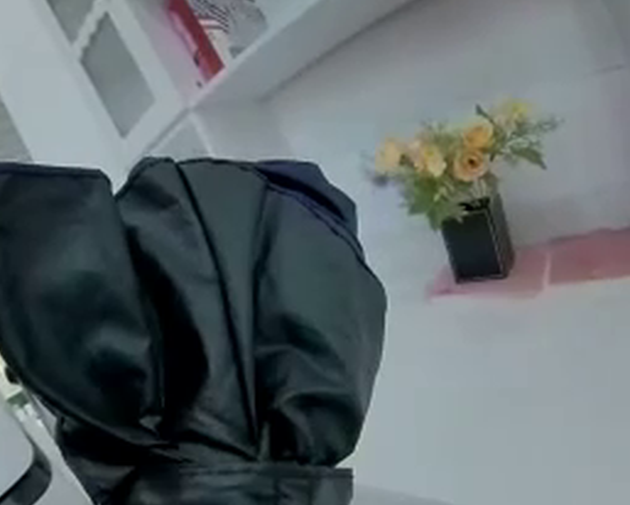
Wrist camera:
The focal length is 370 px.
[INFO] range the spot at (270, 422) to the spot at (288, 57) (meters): 0.756
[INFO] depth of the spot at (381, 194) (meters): 0.856
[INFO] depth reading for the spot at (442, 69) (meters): 0.702
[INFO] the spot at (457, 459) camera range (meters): 0.311
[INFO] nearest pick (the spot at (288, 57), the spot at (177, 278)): spot at (177, 278)
